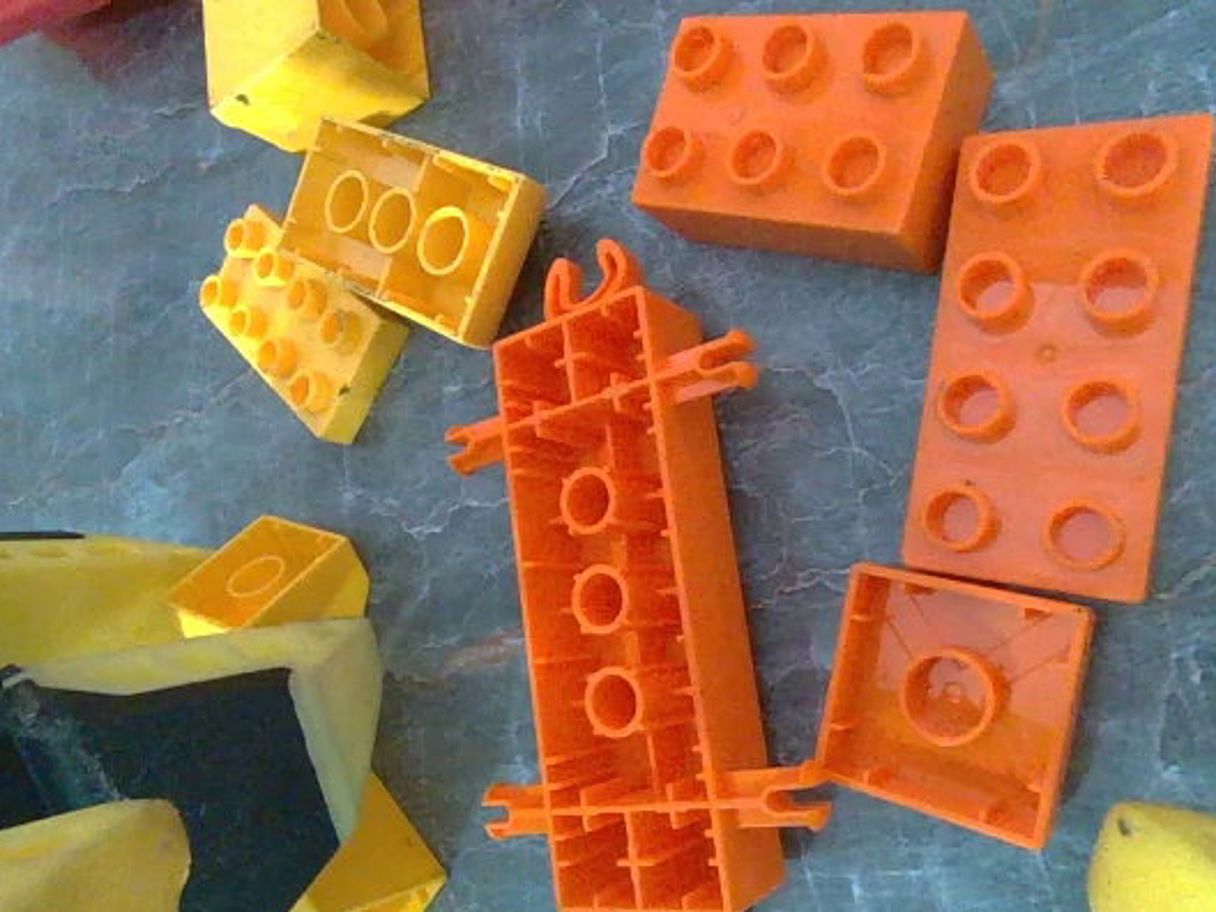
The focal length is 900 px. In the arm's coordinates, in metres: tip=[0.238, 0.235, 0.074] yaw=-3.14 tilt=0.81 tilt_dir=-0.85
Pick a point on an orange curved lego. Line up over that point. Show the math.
Orange curved lego: pixel (657, 804)
Going straight down, the gripper lands at: (793, 791)
Gap right in the image ≈ -0.020 m
Gap up in the image ≈ -0.004 m
Image right, in the arm's axes = (cos(yaw), sin(yaw)) = (cos(-3.14), sin(-3.14)) = (-1.000, -0.002)
Image up, in the arm's axes = (-sin(yaw), cos(yaw)) = (0.002, -1.000)
Move = gap right * image right + gap up * image up = -0.020 * (-1.000, -0.002) + (-0.004) * (0.002, -1.000) = (0.020, 0.004) m
Goal = tip + move = (0.238, 0.235) + (0.020, 0.004) = (0.258, 0.239) m
Distance to move = sqrt(0.020^2 + 0.004^2) = 0.02040 m
Lined up before the move (within 0.02 m)? 0.02040 >= 0.02, so no
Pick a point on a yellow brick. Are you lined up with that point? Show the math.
Yellow brick: pixel (309, 42)
Going straight down, the gripper lands at: (793, 791)
Gap right in the image ≈ -0.098 m
Gap up in the image ≈ 0.141 m
Image right, in the arm's axes = (cos(yaw), sin(yaw)) = (cos(-3.14), sin(-3.14)) = (-1.000, -0.002)
Image up, in the arm's axes = (-sin(yaw), cos(yaw)) = (0.002, -1.000)
Move = gap right * image right + gap up * image up = -0.098 * (-1.000, -0.002) + 0.141 * (0.002, -1.000) = (0.098, -0.141) m
Goal = tip + move = (0.238, 0.235) + (0.098, -0.141) = (0.336, 0.094) m
Distance to move = sqrt(0.098^2 + (-0.141)^2) = 0.172 m
Lined up (within 0.02 m)? 0.172 >= 0.02, so no
